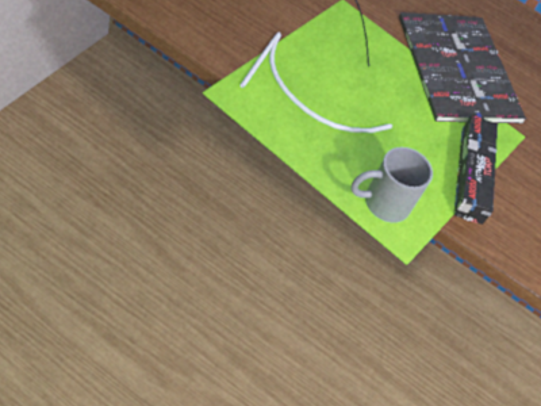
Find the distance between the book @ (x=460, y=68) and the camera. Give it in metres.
Roughly 1.43 meters
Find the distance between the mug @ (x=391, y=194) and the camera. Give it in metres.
Roughly 1.17 meters
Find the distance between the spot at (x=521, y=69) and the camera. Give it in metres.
Roughly 1.48 meters
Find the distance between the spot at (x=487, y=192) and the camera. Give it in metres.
Roughly 1.24 meters
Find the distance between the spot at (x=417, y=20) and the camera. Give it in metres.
Roughly 1.47 meters
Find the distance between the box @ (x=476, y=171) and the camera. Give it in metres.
Roughly 1.26 meters
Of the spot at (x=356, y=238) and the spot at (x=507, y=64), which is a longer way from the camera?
The spot at (x=356, y=238)
